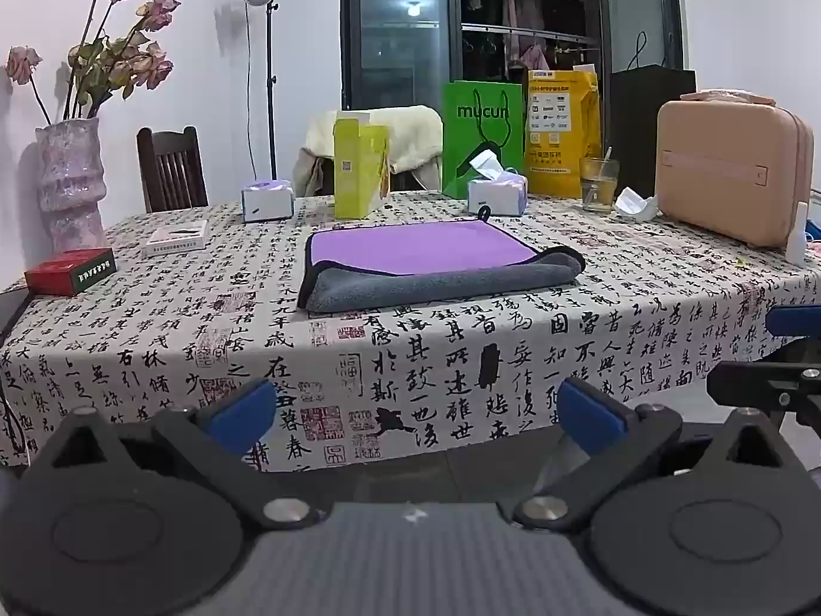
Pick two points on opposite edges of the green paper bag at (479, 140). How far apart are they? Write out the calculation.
True size ≈ 18.7 cm
Edge pixels: (443, 139), (524, 142)
Size in the image = √((524 − 443)² + (142 − 139)²) = 81 px
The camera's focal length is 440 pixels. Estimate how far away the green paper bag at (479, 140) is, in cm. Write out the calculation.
Depth = focal length × true size ÷ size in the image = 440 × 18.7 ÷ 81 = 101.6 cm
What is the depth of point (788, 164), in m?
0.492
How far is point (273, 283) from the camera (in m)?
0.475
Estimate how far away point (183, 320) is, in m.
0.382
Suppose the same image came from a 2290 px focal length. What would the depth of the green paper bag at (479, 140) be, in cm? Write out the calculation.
Depth = focal length × true size ÷ size in the image = 2290 × 18.7 ÷ 81 = 528.7 cm
